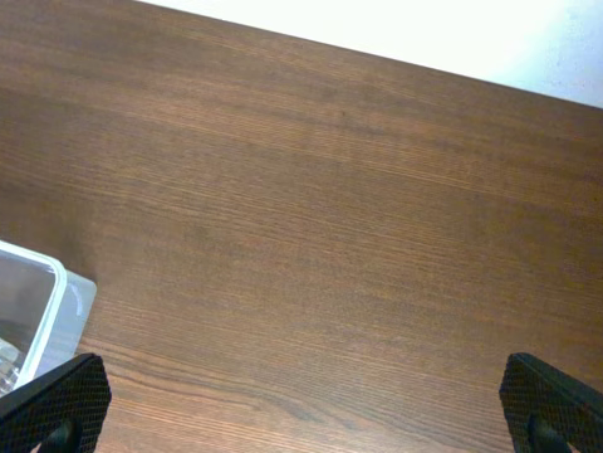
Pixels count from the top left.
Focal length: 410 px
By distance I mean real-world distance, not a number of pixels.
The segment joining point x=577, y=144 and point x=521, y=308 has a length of 22.5 centimetres.
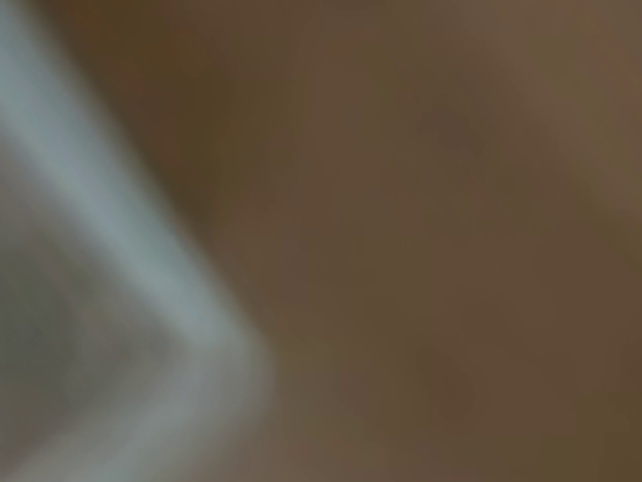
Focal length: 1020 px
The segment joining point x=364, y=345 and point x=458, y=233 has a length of 6.5 centimetres.
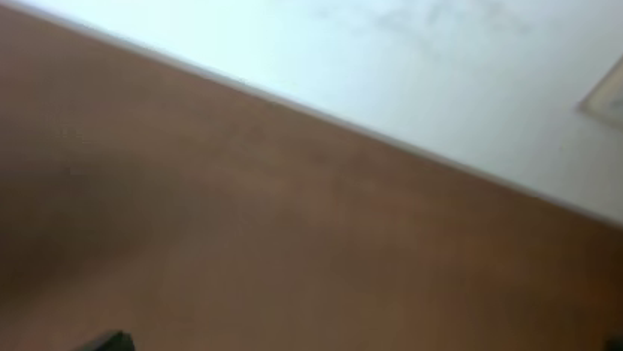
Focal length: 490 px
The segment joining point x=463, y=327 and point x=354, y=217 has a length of 14.7 centimetres.
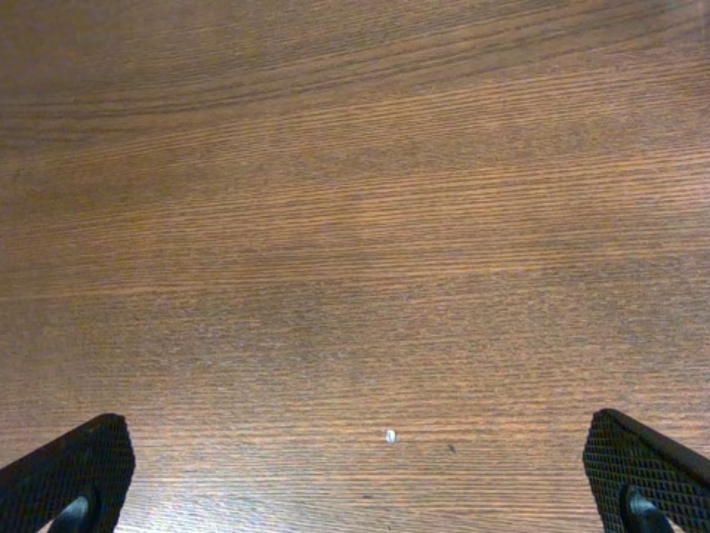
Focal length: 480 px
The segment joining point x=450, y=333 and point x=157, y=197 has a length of 17.9 centimetres.
